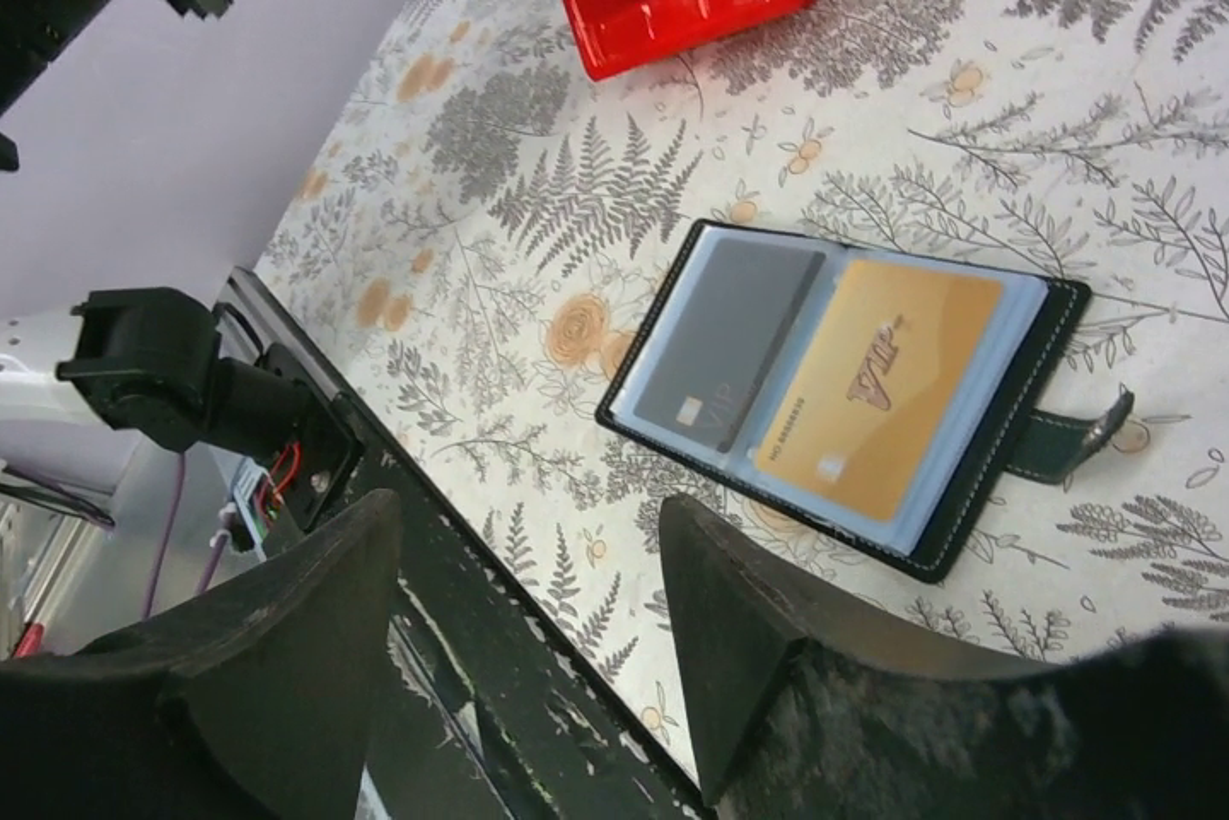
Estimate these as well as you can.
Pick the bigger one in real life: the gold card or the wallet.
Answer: the wallet
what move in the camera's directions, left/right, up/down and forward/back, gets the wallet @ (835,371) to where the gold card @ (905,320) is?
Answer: 1.9 centimetres to the right, then 1.7 centimetres up, then 1.1 centimetres back
